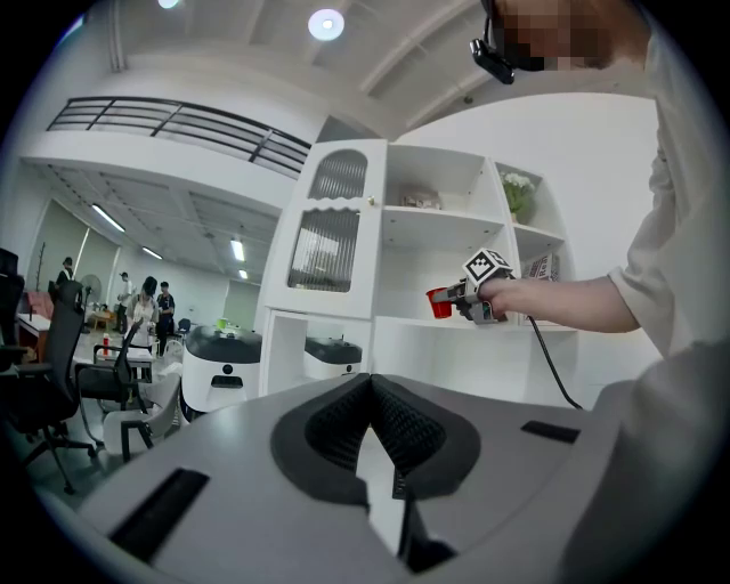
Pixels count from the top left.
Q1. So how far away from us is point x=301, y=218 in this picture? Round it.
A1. around 19 in

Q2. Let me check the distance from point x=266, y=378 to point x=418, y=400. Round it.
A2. around 19 in

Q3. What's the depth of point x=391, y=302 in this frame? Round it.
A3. around 26 in

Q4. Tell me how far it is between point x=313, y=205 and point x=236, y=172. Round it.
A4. around 74 in

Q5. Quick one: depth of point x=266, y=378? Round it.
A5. around 16 in

